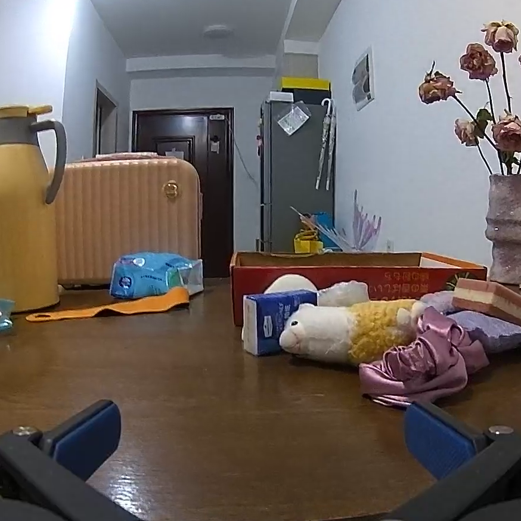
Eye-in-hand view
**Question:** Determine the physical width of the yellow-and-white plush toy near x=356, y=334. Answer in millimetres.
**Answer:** It measures about 49 mm.

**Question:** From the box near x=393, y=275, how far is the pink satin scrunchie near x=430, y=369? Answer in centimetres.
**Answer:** Looks like 24.9 cm.

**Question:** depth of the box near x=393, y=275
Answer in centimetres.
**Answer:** Looks like 51.8 cm.

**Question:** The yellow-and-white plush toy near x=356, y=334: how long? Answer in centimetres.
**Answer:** It's about 11.5 cm long.

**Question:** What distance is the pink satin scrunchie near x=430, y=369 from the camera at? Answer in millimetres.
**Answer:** Maybe 284 mm.

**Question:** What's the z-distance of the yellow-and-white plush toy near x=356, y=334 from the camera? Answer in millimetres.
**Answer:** Depth: 352 mm.

